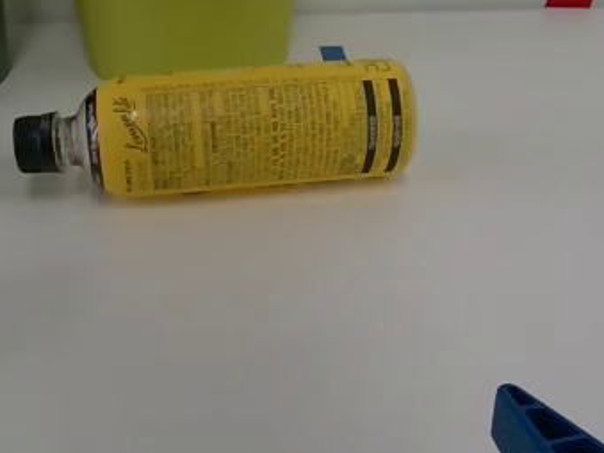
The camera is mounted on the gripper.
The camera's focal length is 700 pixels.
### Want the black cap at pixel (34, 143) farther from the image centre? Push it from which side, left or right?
right

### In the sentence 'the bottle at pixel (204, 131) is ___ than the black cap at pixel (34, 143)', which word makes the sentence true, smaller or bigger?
bigger

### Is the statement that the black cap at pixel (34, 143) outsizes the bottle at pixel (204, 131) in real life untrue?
yes

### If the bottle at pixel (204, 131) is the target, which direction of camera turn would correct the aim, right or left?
left

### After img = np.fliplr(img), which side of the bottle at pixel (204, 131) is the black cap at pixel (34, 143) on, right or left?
right

